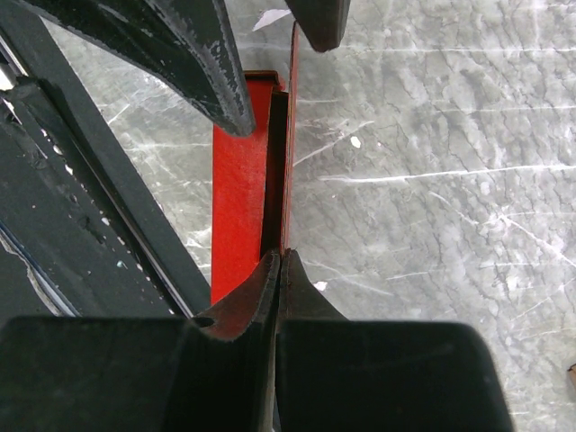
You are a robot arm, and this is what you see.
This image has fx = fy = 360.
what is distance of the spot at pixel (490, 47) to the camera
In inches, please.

~8.3 in.

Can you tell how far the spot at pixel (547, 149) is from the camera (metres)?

~0.237 m.

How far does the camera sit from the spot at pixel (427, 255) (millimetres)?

~259 mm.

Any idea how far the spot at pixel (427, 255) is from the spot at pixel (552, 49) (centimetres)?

~15.1 cm.

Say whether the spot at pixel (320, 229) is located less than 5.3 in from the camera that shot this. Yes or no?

No.

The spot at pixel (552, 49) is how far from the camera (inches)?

~8.4 in.

